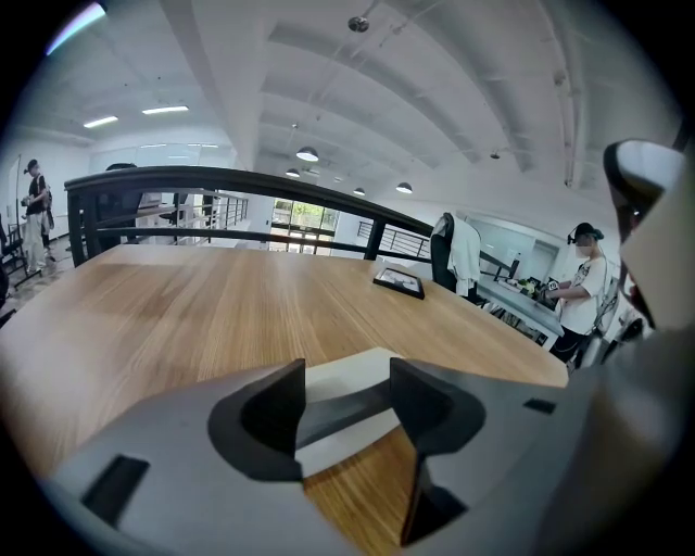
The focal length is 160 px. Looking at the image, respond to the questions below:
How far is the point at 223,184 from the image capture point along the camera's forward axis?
447mm

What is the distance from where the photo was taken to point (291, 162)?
4.696 m

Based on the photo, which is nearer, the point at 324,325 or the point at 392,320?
the point at 324,325

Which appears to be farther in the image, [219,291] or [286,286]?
[286,286]

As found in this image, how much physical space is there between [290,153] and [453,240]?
5879 millimetres

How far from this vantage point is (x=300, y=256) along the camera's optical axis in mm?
553

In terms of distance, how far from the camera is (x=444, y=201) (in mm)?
4168

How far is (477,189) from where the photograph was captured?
3.324 meters

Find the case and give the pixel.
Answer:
(351, 371)

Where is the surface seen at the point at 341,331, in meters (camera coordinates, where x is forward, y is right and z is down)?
(0.238, -0.008, 0.079)

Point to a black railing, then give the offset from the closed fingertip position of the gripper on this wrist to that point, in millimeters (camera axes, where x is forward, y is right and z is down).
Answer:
(216,184), offset (326, -466, -388)

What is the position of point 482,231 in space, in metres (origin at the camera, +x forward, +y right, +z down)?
(4.054, 4.135, -1.443)

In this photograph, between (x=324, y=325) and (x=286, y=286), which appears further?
(x=286, y=286)

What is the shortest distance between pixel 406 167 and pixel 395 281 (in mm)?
5620

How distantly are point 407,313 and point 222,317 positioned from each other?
34.3 cm

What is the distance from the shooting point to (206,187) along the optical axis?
16.92 inches

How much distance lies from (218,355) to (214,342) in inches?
0.85

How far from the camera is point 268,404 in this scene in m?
0.053

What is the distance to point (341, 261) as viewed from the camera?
2.032ft
